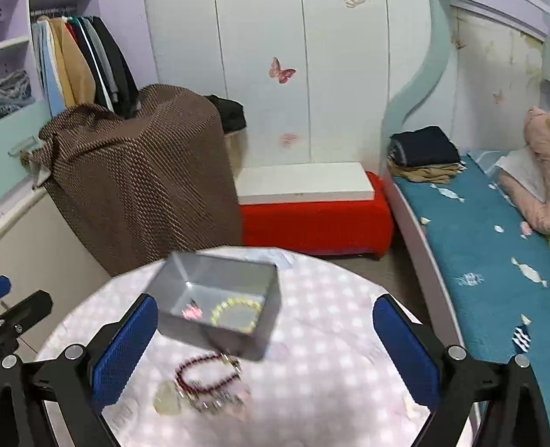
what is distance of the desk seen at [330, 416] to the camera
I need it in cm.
20.9 cm.

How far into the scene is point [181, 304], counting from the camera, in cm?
33.9 cm.

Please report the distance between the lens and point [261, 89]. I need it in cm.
117.1 cm.

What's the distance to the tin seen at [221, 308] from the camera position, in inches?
12.9 in.

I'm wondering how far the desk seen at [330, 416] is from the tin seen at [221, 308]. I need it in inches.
7.5 in.

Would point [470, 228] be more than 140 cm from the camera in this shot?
No.

